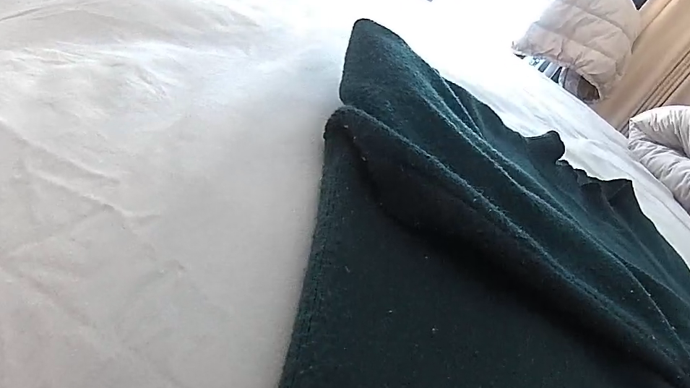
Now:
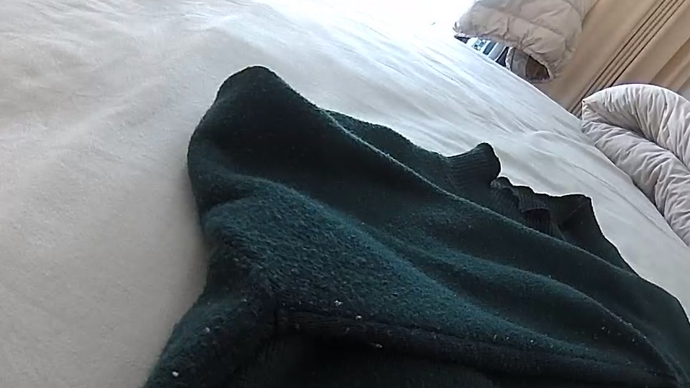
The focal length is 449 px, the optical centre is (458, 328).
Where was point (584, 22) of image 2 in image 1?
[633, 47]
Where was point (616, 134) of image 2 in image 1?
[660, 152]
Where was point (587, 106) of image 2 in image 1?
[634, 125]
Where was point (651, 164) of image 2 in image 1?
out of view
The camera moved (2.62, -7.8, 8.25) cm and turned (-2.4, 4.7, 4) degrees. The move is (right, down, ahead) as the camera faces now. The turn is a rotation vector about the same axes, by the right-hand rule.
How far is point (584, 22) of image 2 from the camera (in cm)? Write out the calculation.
In image 1: (633, 47)
Lens distortion: too large to triangulate
Estimated depth ≈ 188.8 cm
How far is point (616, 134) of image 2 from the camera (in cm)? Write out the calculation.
In image 1: (660, 152)
Lens distortion: too large to triangulate
Estimated depth ≈ 126.3 cm
